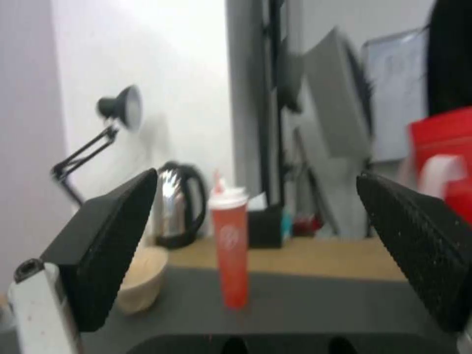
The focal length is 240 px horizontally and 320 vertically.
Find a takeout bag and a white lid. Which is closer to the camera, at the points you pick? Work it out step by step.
Takeout bag: pixel (442, 148), depth ≈ 28.4 cm
White lid: pixel (230, 198), depth ≈ 47.8 cm
Comparison: 28.4 < 47.8
Answer: takeout bag
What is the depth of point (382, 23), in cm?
262.8
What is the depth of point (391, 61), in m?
2.565
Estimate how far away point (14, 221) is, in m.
1.003
